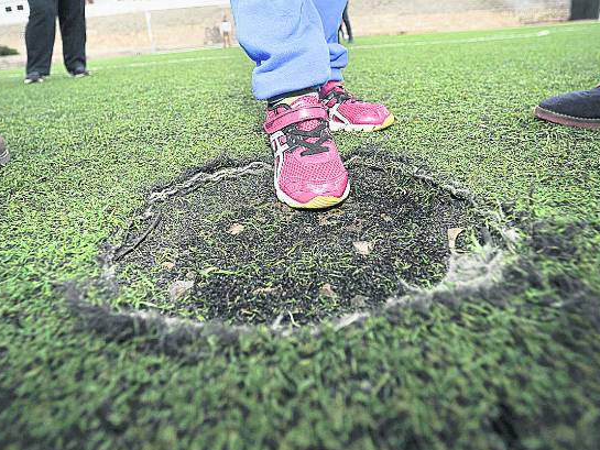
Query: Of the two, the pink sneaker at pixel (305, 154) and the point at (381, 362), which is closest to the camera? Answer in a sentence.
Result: The closer one is the point at (381, 362).
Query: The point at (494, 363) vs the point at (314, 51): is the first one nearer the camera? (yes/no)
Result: yes
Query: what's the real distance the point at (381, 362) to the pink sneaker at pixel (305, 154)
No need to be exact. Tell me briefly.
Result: About 13 inches apart.
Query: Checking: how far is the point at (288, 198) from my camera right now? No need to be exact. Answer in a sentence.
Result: The point at (288, 198) sits about 23 inches away.
